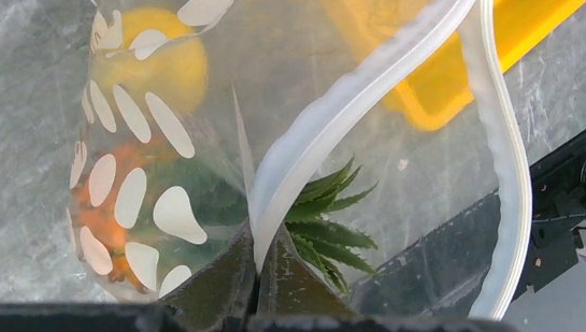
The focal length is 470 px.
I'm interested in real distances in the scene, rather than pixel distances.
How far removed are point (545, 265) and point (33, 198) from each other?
481 mm

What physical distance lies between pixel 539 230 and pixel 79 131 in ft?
1.439

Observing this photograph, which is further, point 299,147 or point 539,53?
point 539,53

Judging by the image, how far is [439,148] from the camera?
1.411ft

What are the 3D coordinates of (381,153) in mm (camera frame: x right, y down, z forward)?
(77, -11, 410)

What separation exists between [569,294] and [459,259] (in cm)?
15.8

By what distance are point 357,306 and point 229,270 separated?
0.344 m

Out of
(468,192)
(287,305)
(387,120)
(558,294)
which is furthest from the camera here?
(558,294)

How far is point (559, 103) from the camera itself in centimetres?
47.6

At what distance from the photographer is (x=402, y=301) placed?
43.1 centimetres

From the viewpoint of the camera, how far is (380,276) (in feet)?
1.383

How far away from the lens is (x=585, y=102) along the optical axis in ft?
1.601

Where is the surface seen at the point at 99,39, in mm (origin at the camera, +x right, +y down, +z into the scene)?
(-128, -84, 304)

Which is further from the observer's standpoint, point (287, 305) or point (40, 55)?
point (40, 55)

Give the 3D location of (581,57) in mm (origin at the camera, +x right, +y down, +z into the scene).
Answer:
(296, -112, 479)

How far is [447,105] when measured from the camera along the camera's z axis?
0.353 m

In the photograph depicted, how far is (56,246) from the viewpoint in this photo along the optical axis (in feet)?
1.075

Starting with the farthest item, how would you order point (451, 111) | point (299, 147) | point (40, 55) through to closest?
point (451, 111) > point (40, 55) > point (299, 147)

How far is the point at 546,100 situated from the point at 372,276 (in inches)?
10.01

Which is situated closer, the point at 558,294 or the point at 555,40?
the point at 555,40

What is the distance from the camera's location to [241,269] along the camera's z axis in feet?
0.323

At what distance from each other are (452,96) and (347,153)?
95mm

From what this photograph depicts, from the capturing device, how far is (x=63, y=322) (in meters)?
0.033
